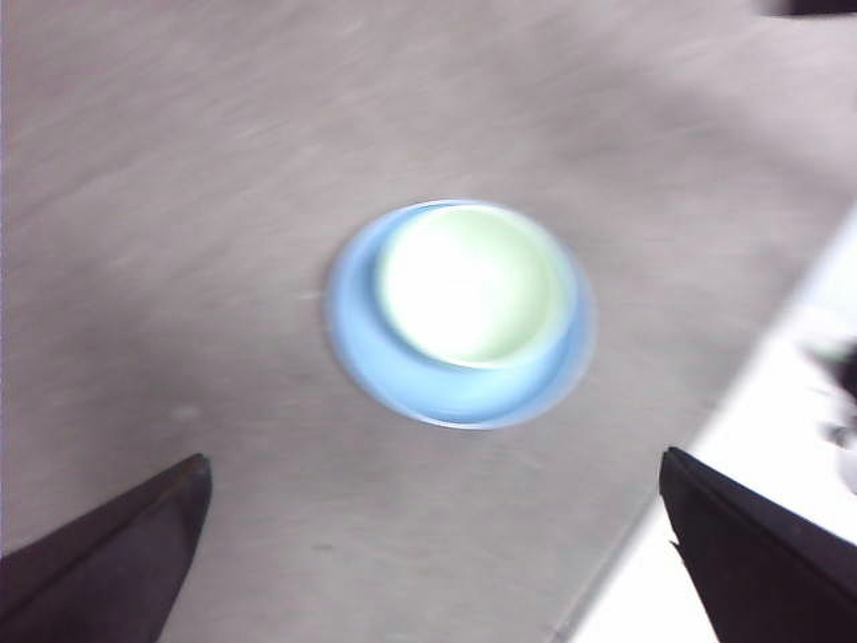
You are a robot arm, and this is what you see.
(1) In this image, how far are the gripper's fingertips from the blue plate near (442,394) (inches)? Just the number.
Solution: 13.2
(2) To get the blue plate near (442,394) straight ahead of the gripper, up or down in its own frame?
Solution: down
